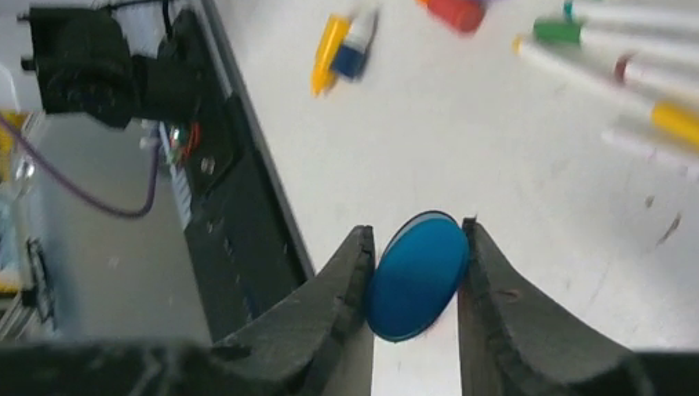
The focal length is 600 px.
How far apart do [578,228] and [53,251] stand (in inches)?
30.28

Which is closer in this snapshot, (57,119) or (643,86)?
(643,86)

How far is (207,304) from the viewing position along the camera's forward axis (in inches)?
22.12

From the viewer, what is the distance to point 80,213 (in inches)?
31.81

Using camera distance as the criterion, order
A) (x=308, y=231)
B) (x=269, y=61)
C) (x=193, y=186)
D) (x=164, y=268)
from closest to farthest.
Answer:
(x=308, y=231) < (x=269, y=61) < (x=193, y=186) < (x=164, y=268)

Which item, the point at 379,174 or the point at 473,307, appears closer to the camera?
the point at 473,307

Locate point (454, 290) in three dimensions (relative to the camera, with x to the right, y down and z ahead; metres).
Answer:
(0.022, 0.019, 0.120)

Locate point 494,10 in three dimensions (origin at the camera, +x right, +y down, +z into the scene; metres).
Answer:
(0.087, -0.113, 0.345)

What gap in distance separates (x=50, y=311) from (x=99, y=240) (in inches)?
6.30

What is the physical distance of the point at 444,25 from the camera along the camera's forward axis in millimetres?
374

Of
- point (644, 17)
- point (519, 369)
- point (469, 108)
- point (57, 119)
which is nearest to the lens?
point (519, 369)

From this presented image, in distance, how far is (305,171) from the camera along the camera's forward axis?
0.470 meters

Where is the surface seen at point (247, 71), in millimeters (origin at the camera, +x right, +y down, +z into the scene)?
(-89, -114, 540)

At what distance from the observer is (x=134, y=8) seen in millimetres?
716

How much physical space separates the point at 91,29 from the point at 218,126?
127mm

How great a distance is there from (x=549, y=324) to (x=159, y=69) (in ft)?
1.742

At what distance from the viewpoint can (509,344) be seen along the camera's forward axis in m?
0.074

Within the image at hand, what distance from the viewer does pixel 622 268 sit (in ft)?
0.923

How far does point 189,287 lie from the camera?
590 millimetres

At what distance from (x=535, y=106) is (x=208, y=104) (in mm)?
345

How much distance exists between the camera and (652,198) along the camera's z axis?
0.272 metres

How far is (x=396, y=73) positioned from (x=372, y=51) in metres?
0.031

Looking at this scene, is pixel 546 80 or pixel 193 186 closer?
pixel 546 80
